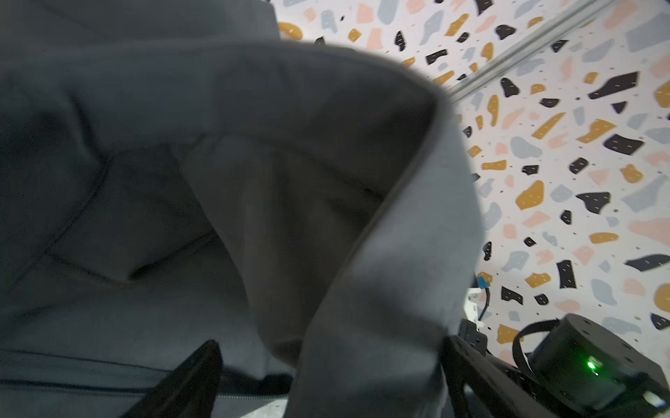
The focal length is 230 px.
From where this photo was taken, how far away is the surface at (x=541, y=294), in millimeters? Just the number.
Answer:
497
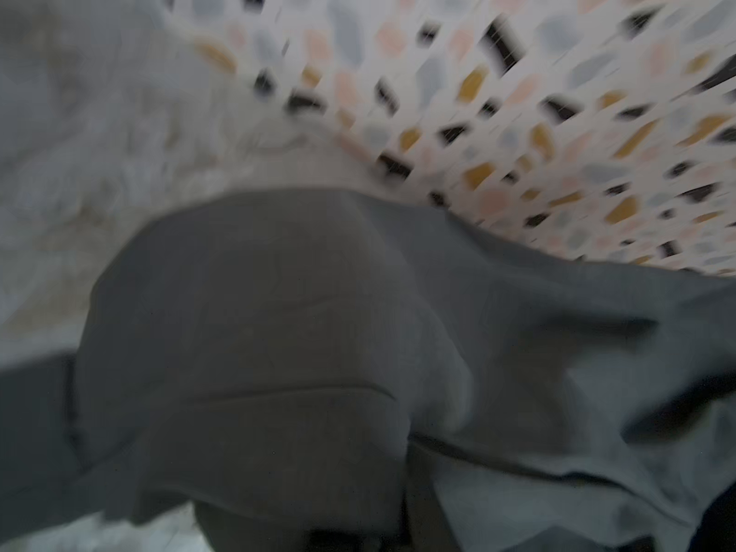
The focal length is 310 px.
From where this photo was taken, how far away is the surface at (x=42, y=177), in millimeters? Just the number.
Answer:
242
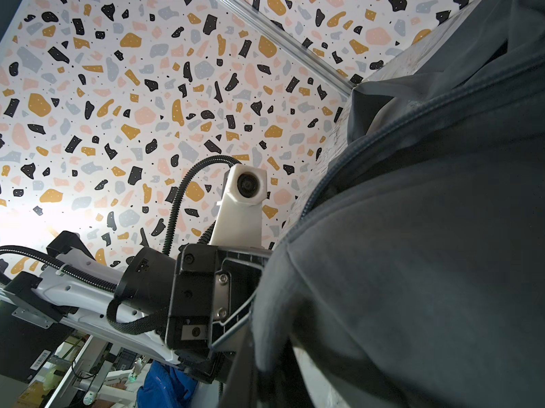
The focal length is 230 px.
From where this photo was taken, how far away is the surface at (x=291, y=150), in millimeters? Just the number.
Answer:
786
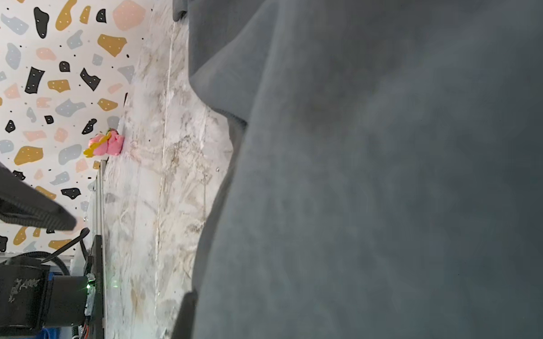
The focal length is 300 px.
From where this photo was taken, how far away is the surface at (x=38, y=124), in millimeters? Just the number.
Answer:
542
